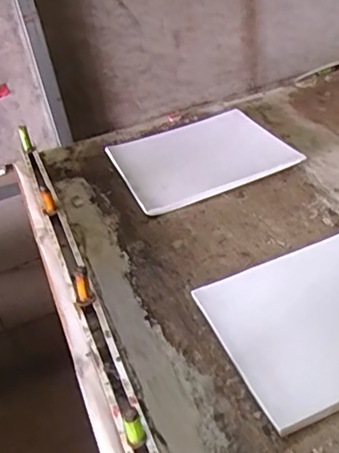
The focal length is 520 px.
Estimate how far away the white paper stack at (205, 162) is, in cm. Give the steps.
Endpoints: (135, 200), (298, 151)
Actual size ≈ 28.8 cm
Apparent size = √((298 − 135)² + (200 − 151)²) = 170 px
Distance = focal length × actual size ÷ apparent size = 520 × 28.8 ÷ 170 = 88.1 cm
